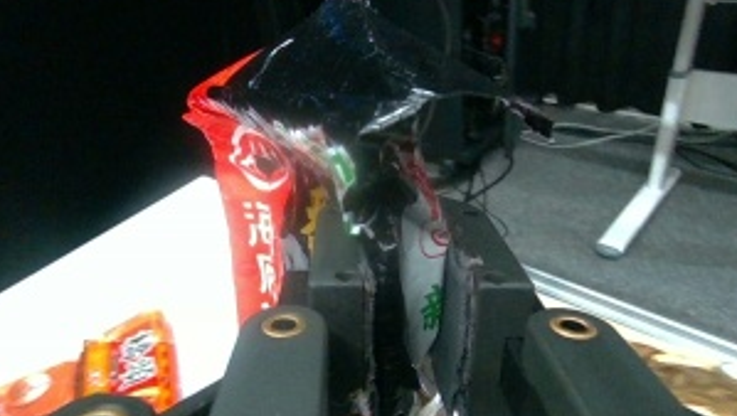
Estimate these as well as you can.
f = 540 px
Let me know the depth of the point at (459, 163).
186.7 centimetres
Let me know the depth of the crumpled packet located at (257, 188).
16.1 centimetres
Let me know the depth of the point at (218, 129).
15.4 centimetres
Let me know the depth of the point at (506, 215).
170.0 centimetres
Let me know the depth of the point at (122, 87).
128.9 centimetres
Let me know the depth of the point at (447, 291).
8.7 centimetres
